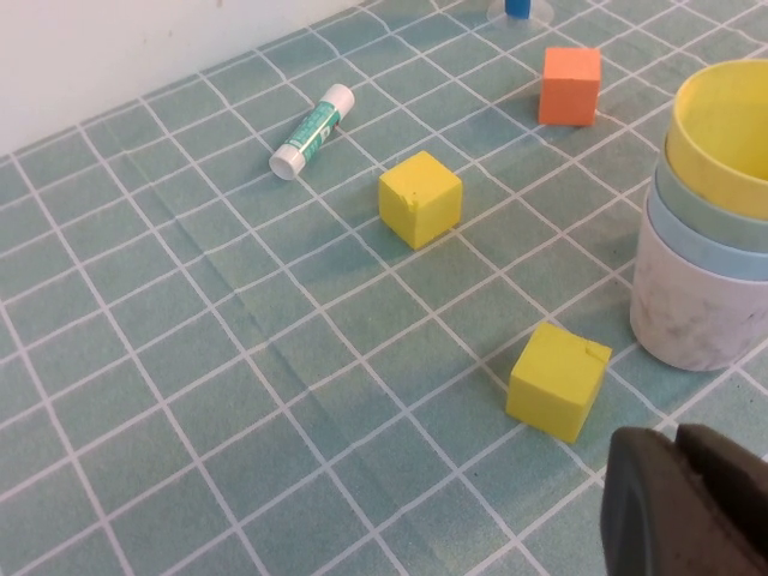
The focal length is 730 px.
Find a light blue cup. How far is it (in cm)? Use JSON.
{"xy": [726, 261], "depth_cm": 29.2}
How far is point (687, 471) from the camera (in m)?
0.097
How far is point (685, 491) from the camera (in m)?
0.092
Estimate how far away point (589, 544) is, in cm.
31.6
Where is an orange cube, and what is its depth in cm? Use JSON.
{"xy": [571, 69], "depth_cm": 47.5}
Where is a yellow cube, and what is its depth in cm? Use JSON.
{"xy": [420, 192], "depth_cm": 40.8}
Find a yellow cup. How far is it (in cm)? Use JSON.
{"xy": [718, 129], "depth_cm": 31.3}
